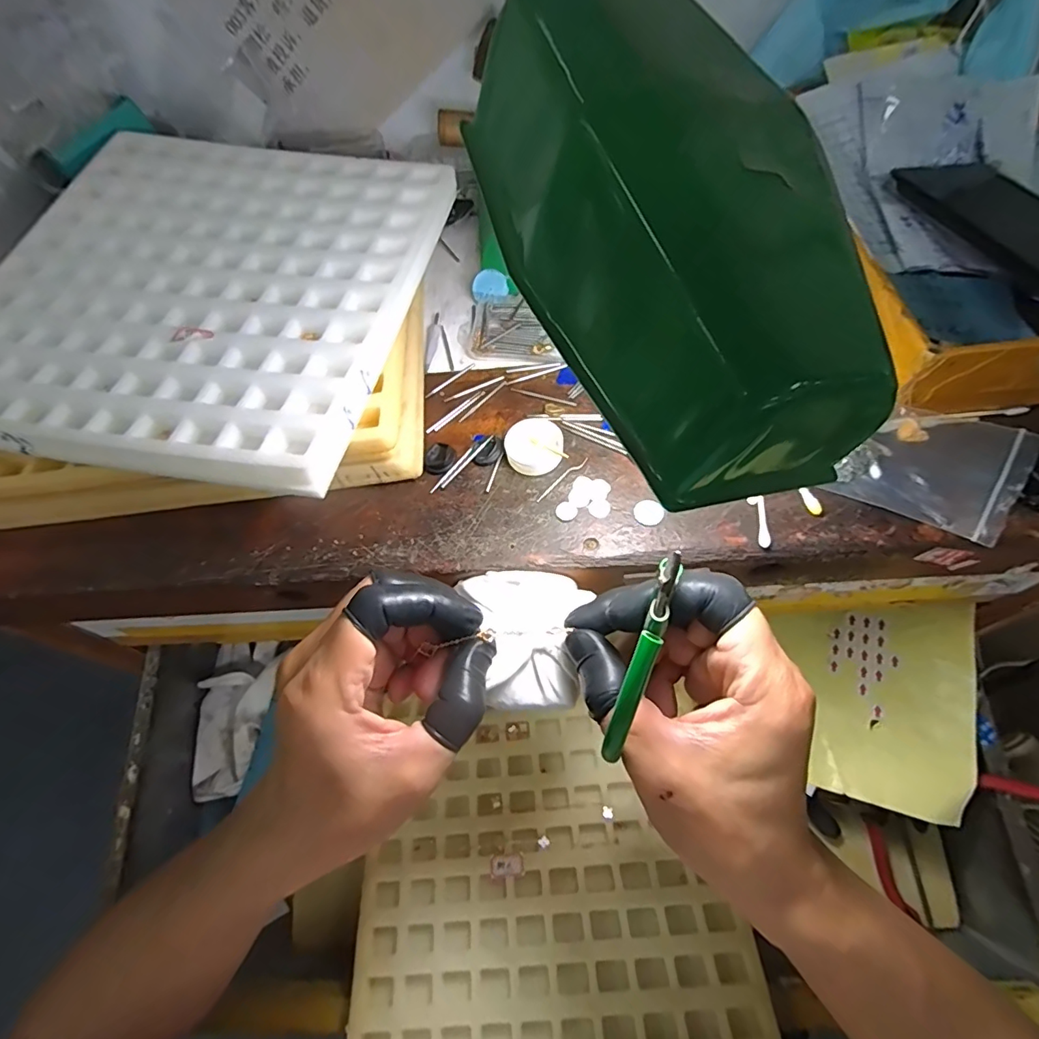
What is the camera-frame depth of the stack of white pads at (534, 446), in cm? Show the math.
Edge pixels: (503, 446), (564, 446)
Physical size across the view ≈ 3.4 cm
Size in the image = 564 - 503 = 61 px
Focal length ≈ 510 px
Distance = focal length · physical size / size in the image = 510 · 3.4 / 61 = 28.4 cm
